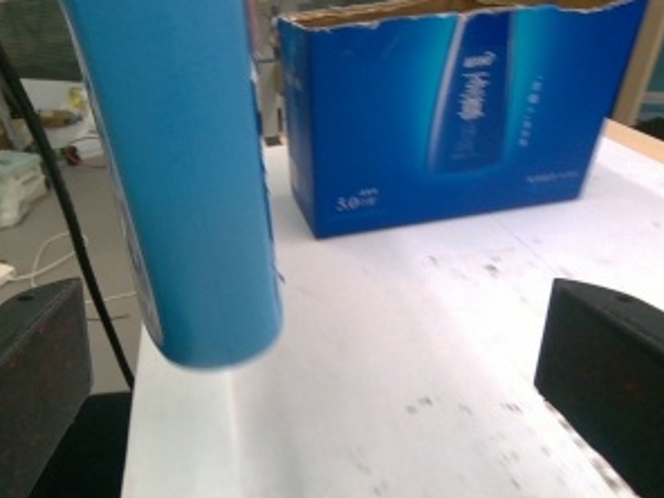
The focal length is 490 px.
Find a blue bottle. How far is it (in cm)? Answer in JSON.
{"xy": [162, 50], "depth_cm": 9.3}
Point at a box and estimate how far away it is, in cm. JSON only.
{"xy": [449, 95], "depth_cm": 36.0}
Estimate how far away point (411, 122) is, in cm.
36.8
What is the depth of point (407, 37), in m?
0.332
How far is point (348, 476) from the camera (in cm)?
23.4
